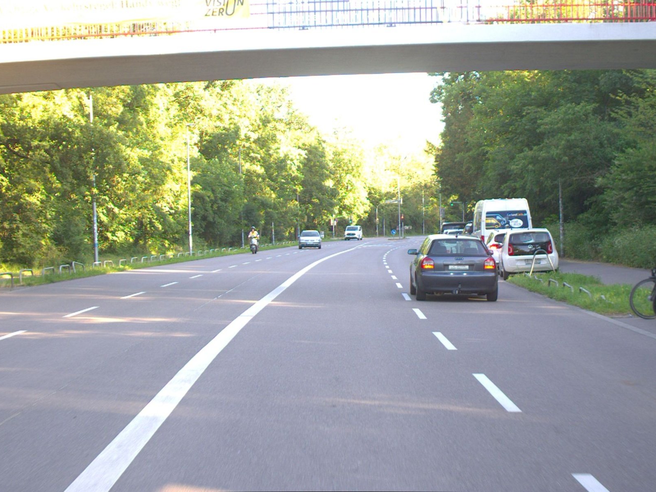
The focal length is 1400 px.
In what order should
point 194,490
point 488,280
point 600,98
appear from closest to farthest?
point 194,490
point 488,280
point 600,98

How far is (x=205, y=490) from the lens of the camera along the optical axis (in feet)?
26.7

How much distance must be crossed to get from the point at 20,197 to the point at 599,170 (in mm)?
22116

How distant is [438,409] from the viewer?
39.1ft

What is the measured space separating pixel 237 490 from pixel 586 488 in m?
2.05

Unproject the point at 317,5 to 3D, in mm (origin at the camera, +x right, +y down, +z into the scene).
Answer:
(-229, -5379, 31642)

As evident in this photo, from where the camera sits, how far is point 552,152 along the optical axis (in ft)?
170

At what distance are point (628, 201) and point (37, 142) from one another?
21120 mm

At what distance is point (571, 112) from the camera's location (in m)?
53.2

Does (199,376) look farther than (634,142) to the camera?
No

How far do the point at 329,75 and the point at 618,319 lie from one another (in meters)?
12.6

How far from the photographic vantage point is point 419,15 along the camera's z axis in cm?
3173

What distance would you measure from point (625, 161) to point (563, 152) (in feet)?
7.70

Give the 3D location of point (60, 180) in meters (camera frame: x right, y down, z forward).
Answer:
(-12.16, -2.95, 63.86)

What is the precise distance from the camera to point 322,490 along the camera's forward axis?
8193mm

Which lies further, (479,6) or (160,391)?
(479,6)

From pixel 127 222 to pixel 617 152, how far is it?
110 feet

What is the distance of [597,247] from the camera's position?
57.3 m

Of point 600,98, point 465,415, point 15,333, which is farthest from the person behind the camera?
point 600,98

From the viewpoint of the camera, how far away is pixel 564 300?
29.5 m

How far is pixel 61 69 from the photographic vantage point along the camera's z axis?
3199 centimetres

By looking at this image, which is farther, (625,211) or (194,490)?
(625,211)

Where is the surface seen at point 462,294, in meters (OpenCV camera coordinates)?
(2.71, 0.98, 28.40)
